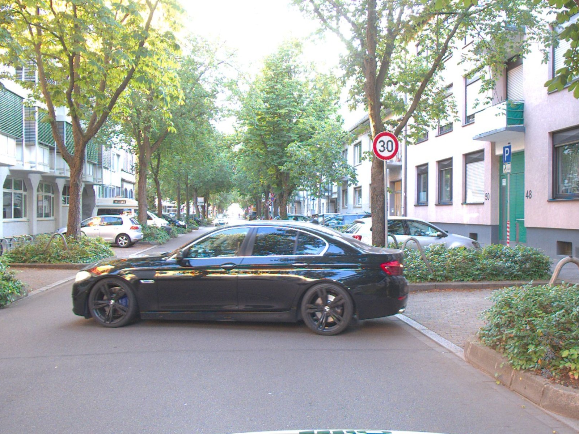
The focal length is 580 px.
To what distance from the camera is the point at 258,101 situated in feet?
101

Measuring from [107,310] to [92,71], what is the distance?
7.28m

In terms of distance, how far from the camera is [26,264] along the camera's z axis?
1698 centimetres

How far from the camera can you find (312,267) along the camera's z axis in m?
7.67

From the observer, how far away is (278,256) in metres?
7.78

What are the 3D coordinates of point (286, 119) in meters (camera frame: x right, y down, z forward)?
(-0.21, -6.12, 38.61)

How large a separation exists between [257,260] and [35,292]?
653 cm

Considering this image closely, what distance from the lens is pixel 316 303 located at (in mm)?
7743

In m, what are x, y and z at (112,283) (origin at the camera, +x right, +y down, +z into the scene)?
(-2.38, 0.85, 7.97)

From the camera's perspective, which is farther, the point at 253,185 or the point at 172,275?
the point at 253,185

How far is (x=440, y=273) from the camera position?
12139 millimetres

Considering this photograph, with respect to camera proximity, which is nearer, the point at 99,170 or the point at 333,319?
the point at 333,319

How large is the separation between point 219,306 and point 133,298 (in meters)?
1.23

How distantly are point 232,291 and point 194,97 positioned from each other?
74.9ft

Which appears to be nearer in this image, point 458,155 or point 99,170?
point 458,155

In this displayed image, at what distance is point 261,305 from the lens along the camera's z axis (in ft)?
25.6

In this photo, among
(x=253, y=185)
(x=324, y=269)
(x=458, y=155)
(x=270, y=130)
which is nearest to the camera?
(x=324, y=269)

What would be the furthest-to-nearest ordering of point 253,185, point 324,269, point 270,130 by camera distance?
point 253,185
point 270,130
point 324,269

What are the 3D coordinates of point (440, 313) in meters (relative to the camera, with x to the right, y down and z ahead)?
(2.40, 1.45, 9.17)

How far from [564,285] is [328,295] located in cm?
299

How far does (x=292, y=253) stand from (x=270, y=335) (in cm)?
198

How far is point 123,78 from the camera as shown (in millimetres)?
20414

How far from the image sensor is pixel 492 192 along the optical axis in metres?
20.8
